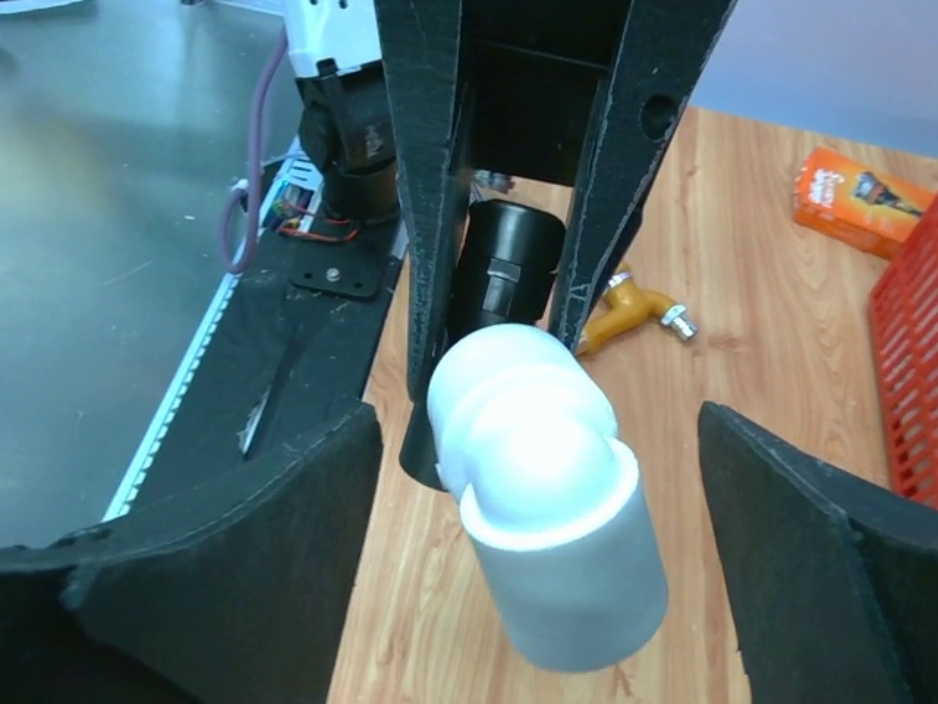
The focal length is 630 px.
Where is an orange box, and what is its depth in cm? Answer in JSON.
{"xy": [862, 206], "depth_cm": 63.4}
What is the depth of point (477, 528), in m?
0.106
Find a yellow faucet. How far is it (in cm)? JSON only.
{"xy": [638, 304], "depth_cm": 51.8}
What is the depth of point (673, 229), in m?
0.605
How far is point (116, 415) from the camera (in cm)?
42.1
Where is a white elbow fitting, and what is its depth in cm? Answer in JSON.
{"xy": [538, 470], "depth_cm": 10.3}
